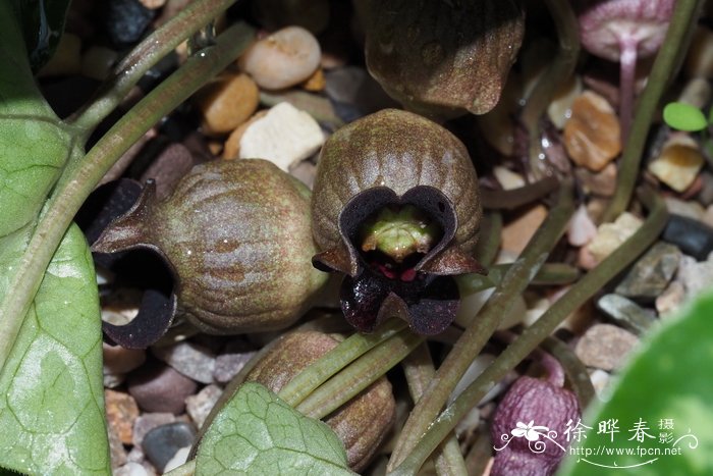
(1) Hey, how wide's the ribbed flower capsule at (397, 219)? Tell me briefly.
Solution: Edge to edge, the ribbed flower capsule at (397, 219) spans 1.7 cm.
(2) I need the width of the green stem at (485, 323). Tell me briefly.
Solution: The green stem at (485, 323) is approximately 0.3 cm in width.
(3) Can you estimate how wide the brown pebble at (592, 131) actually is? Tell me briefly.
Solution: A grasp on the brown pebble at (592, 131) requires a jaw opening of about 0.7 cm.
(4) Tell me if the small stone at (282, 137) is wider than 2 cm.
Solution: no
